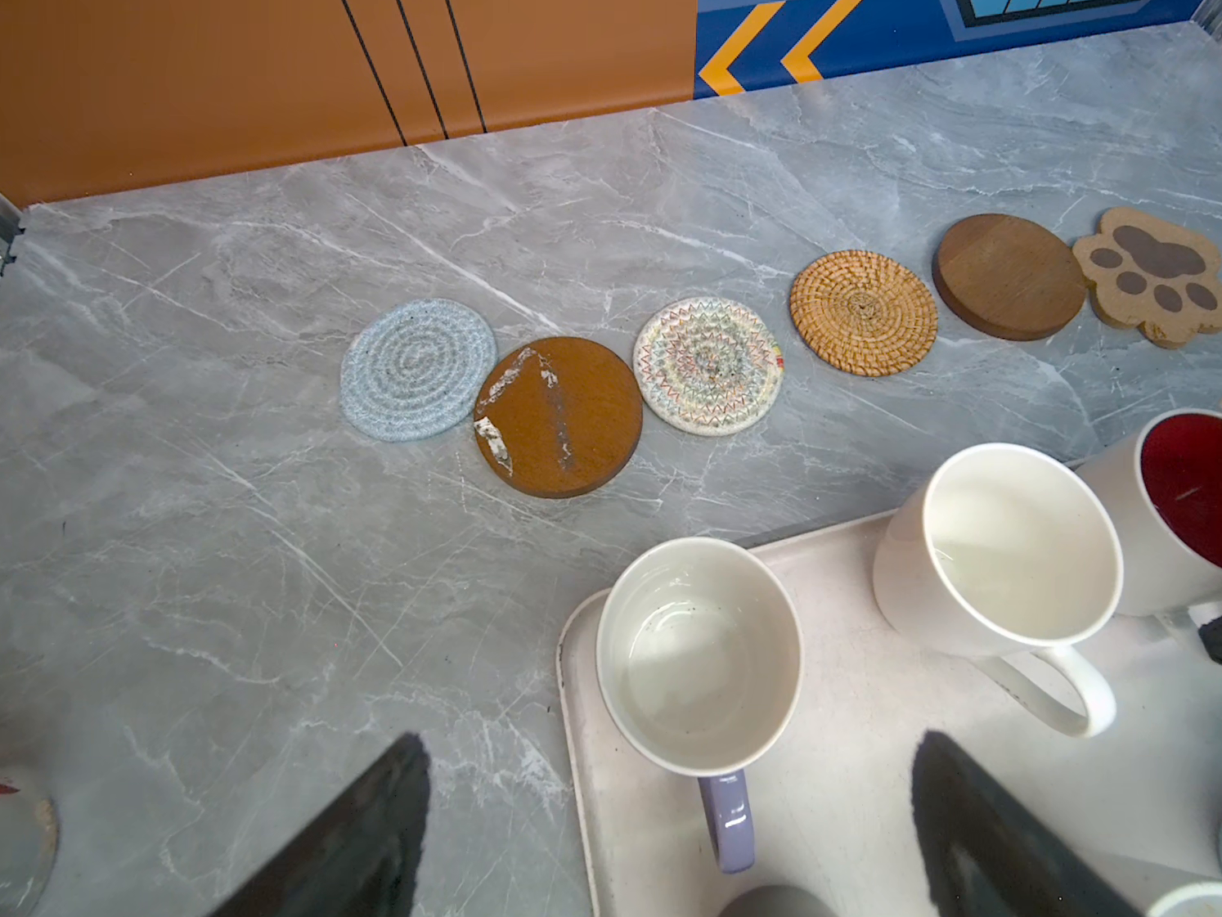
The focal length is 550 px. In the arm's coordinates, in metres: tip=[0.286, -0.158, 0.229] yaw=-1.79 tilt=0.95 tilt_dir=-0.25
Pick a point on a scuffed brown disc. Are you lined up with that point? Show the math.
Scuffed brown disc: at (559, 406)
Going straight down, the gripper lands at: (657, 766)
Gap right in the image ≈ -0.064 m
Gap up in the image ≈ 0.196 m
Image right, in the arm's axes = (cos(yaw), sin(yaw)) = (cos(-1.79), sin(-1.79)) = (-0.217, -0.976)
Image up, in the arm's axes = (-sin(yaw), cos(yaw)) = (0.976, -0.217)
Move = gap right · image right + gap up · image up = -0.064 · (-0.217, -0.976) + 0.196 · (0.976, -0.217) = (0.205, 0.020) m
Goal = tip + move = (0.286, -0.158) + (0.205, 0.020) = (0.491, -0.138) m
Distance to move = √(0.205² + 0.020²) = 0.206 m
Lined up (within 0.02 m)? 0.206 ≥ 0.02, so no
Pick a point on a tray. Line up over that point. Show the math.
Tray: at (1137, 791)
Going straight down, the gripper lands at: (657, 766)
Gap right in the image ≈ 0.248 m
Gap up in the image ≈ -0.014 m
Image right, in the arm's axes = (cos(yaw), sin(yaw)) = (cos(-1.79), sin(-1.79)) = (-0.217, -0.976)
Image up, in the arm's axes = (-sin(yaw), cos(yaw)) = (0.976, -0.217)
Move = gap right · image right + gap up · image up = 0.248 · (-0.217, -0.976) + (-0.014) · (0.976, -0.217) = (-0.067, -0.239) m
Goal = tip + move = (0.286, -0.158) + (-0.067, -0.239) = (0.219, -0.397) m
Distance to move = √((-0.067)² + (-0.239)²) = 0.248 m
Lined up already (within 0.02 m)? 0.248 ≥ 0.02, so no
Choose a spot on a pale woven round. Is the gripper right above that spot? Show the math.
Pale woven round: at (864, 310)
Going straight down, the gripper lands at: (657, 766)
Gap right in the image ≈ 0.154 m
Gap up in the image ≈ 0.276 m
Image right, in the arm's axes = (cos(yaw), sin(yaw)) = (cos(-1.79), sin(-1.79)) = (-0.217, -0.976)
Image up, in the arm's axes = (-sin(yaw), cos(yaw)) = (0.976, -0.217)
Move = gap right · image right + gap up · image up = 0.154 · (-0.217, -0.976) + 0.276 · (0.976, -0.217) = (0.236, -0.210) m
Goal = tip + move = (0.286, -0.158) + (0.236, -0.210) = (0.522, -0.368) m
Distance to move = √(0.236² + (-0.210)²) = 0.316 m
Lined up (within 0.02 m)? 0.316 ≥ 0.02, so no
